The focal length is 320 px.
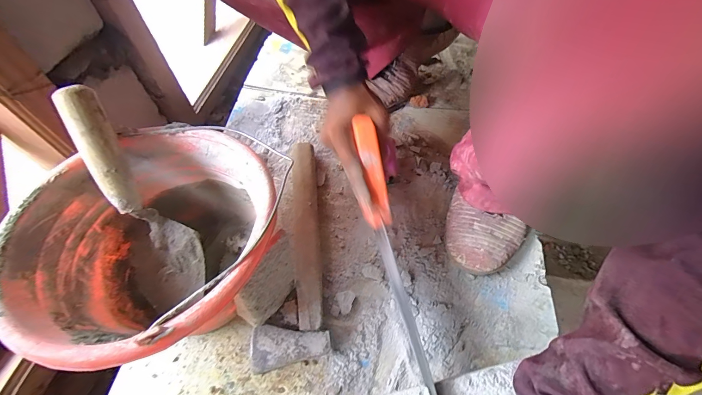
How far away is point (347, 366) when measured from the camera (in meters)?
0.376

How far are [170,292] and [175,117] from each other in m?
0.352

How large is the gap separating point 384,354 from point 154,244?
304 millimetres

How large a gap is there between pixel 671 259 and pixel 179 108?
26.95 inches

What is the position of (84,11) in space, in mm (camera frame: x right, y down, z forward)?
(-387, -270, 468)

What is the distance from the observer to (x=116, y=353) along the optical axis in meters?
0.240

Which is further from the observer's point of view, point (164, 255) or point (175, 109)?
point (175, 109)

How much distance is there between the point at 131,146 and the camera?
1.172 feet

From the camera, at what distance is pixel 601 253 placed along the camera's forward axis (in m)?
1.220

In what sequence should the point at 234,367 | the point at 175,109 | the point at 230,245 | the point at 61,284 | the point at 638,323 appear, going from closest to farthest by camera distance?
the point at 638,323 → the point at 61,284 → the point at 234,367 → the point at 230,245 → the point at 175,109

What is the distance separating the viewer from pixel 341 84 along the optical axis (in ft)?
1.201

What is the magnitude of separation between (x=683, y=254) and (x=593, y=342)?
83mm

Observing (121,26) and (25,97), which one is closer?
(25,97)

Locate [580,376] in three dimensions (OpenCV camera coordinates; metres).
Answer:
(0.167, 0.131, 0.235)

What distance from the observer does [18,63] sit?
36.0 centimetres

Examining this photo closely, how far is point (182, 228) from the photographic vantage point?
1.273 feet

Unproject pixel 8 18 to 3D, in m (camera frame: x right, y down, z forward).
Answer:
(-0.363, -0.190, 0.342)

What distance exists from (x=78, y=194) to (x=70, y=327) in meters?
0.142

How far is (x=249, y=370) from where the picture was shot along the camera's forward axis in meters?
0.377

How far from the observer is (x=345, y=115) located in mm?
364

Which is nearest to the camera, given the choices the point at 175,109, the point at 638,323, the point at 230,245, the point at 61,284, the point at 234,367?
the point at 638,323

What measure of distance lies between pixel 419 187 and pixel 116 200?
395 mm

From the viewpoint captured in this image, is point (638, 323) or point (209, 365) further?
point (209, 365)
